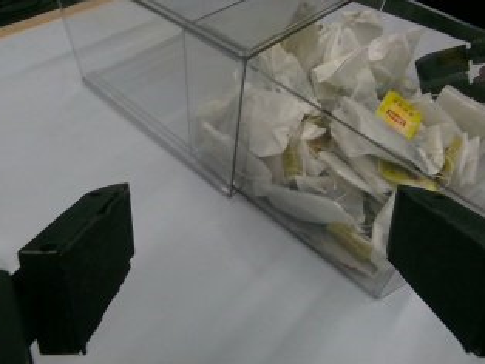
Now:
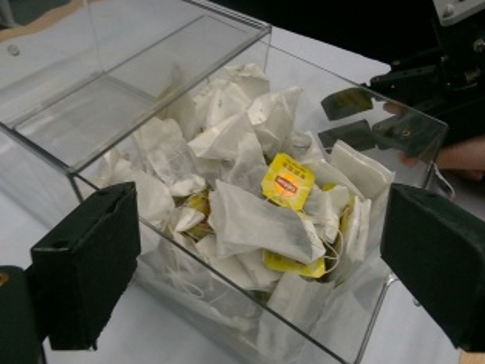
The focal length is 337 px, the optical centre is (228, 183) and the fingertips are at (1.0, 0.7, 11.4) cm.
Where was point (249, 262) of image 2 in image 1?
[367, 171]
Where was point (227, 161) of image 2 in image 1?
[344, 90]
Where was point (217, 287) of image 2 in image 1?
[339, 187]
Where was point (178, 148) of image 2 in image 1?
[299, 76]
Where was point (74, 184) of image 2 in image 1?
[245, 70]
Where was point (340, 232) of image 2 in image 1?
[448, 161]
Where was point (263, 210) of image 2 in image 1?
[384, 127]
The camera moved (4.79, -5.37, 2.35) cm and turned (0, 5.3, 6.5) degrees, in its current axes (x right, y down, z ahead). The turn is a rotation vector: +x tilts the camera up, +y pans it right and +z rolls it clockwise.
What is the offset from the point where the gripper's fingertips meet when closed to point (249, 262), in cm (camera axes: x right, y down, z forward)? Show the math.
In image 1: (367, 171)
Lens distortion: small
Corrected for the turn = (367, 171) rotated by (0, -5.3, -6.5) degrees = (330, 158)
Disparity in y = 158 − 262 = -104 px
Pixels from centre = 158 − 183 = -25 px
Depth = (focal length × move down − pixels from centre × move ahead) / disparity = (337 × (-5.37) − (-25) × 2.35) / (-104) = (-1809.69 − (-58.75)) / (-104) = -1750.94 / (-104) = 16.8 cm
Right of the camera = (x − centre x) × depth / focal length = (249 − 228) × 16.8 / 337 = 1.0 cm
Down from the camera = (y − centre y) × depth / focal length = (262 − 183) × 16.8 / 337 = 3.9 cm
Offset = (right, down, depth) − fingertips = (1.0, 3.9, 16.8) − (1.0, 0.7, 11.4) = (0.0, 3.2, 5.4) cm
Would the fingertips close on that exact spot? no
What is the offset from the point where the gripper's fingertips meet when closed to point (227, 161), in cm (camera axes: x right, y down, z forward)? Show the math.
In image 1: (344, 90)
Lens distortion: small
Corrected for the turn = (344, 90) rotated by (0, -5.3, -6.5) degrees = (299, 82)
Disparity in y = 82 − 161 = -79 px
Pixels from centre = 82 − 183 = -101 px
Depth = (focal length × move down − pixels from centre × move ahead) / disparity = (337 × (-5.37) − (-101) × 2.35) / (-79) = (-1809.69 − (-237.35)) / (-79) = -1572.34 / (-79) = 19.9 cm
Right of the camera = (x − centre x) × depth / focal length = (227 − 228) × 19.9 / 337 = -0.1 cm
Down from the camera = (y − centre y) × depth / focal length = (161 − 183) × 19.9 / 337 = -1.3 cm
Offset = (right, down, depth) − fingertips = (-0.1, -1.3, 19.9) − (1.0, 0.7, 11.4) = (-1.1, -2.0, 8.5) cm
Would the fingertips close on that exact spot? no
